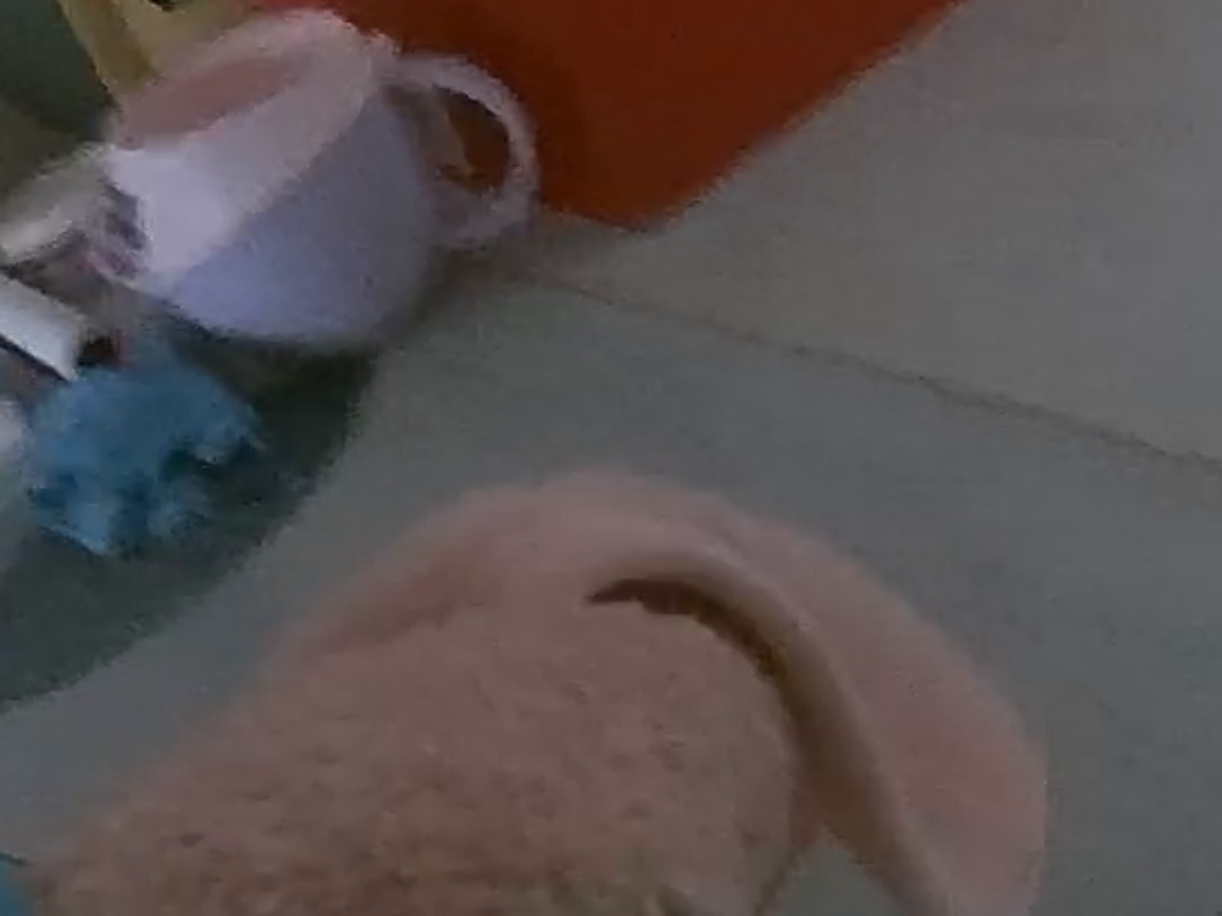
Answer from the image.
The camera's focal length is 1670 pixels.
**To remove the pink mug from the shot by discarding one half, right or left, which half goes?**
left

**Stitching this image onto the right end of a panorama, would the pink mug sit nearer the stitch line than the far edge?**
yes

